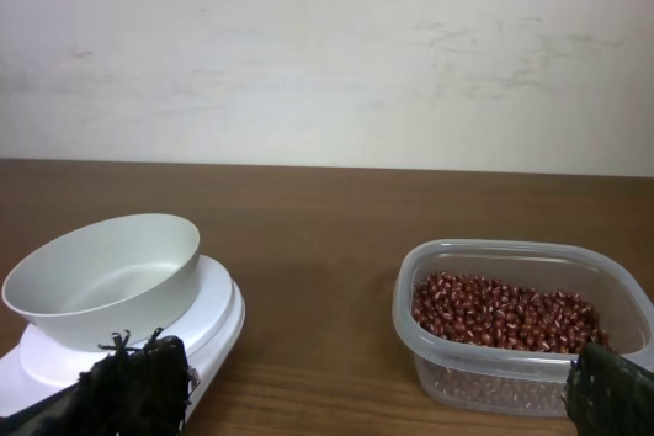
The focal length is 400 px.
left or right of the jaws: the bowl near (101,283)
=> Left, no doubt.
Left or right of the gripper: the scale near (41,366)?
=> Left, judging by the image.
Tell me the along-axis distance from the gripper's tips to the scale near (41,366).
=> Approximately 12.4 cm.
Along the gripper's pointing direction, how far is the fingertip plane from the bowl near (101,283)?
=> The bowl near (101,283): 19.7 cm.
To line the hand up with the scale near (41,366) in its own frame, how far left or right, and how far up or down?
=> Shift 22.9 cm left and 13.1 cm down.
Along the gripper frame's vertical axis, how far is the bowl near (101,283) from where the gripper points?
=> Move the gripper 11.5 cm down.
